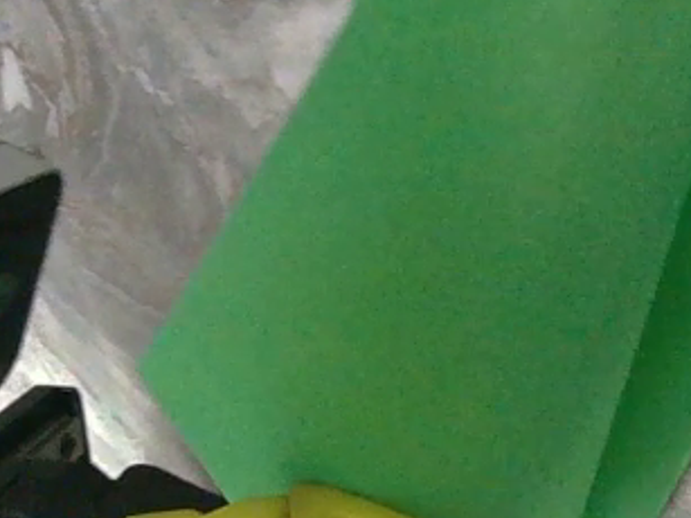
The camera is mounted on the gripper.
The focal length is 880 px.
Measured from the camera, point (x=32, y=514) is 141 mm away.
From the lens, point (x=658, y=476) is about 99 mm away.
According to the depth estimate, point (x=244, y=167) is 153 mm from the camera.
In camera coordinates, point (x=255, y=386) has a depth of 96 mm.
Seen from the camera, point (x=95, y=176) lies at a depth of 202 mm.
